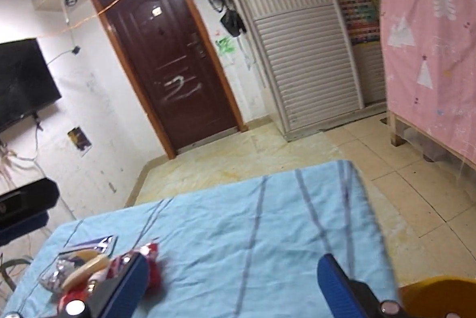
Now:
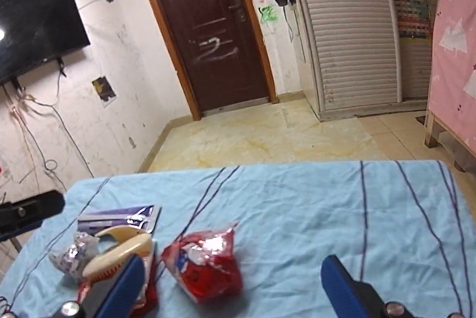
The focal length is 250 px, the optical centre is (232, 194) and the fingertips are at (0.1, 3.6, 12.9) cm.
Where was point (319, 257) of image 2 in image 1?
[218, 256]
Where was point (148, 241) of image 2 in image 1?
[104, 259]
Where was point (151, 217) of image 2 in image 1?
[110, 243]
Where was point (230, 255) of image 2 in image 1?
[154, 262]
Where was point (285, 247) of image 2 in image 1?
[195, 251]
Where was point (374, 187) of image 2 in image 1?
[271, 195]
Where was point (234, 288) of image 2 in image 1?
[155, 283]
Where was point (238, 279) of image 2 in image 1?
[159, 277]
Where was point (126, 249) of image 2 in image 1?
[89, 265]
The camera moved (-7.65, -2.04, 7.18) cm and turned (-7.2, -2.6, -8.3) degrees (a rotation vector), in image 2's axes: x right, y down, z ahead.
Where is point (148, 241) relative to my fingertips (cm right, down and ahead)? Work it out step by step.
Match in image 1: (104, 259)
Lens distortion: too large to triangulate
Estimated depth: about 21.5 cm
Right of the camera: about -7.6 cm
Down from the camera: about 4.3 cm
Offset = (right, down, depth) - fingertips = (-7.6, 4.3, 21.5) - (0.1, 3.6, 12.9) = (-7.7, 0.7, 8.6) cm
If I closed now, would that point be between the fingertips? no
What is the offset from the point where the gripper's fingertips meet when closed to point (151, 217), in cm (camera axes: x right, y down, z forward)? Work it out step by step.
Match in image 1: (110, 243)
Lens distortion: too large to triangulate
Estimated depth: about 26.7 cm
Right of the camera: about -9.0 cm
Down from the camera: about 2.5 cm
Offset = (right, down, depth) - fingertips = (-9.0, 2.5, 26.7) - (0.1, 3.6, 12.9) = (-9.1, -1.1, 13.8) cm
If I closed now, would that point be between the fingertips? no
